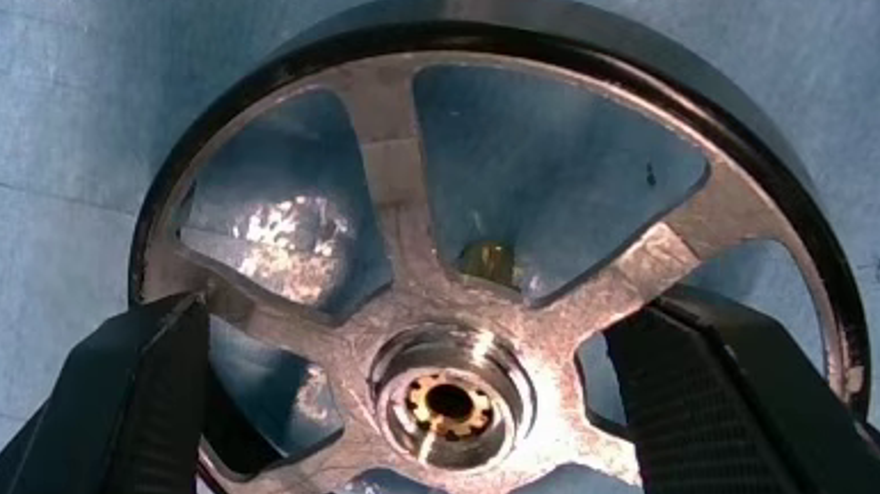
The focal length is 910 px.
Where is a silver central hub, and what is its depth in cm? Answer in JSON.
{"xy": [451, 392], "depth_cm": 10.6}
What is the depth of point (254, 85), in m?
0.100
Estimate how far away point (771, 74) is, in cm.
10.8
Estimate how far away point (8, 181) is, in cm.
12.0
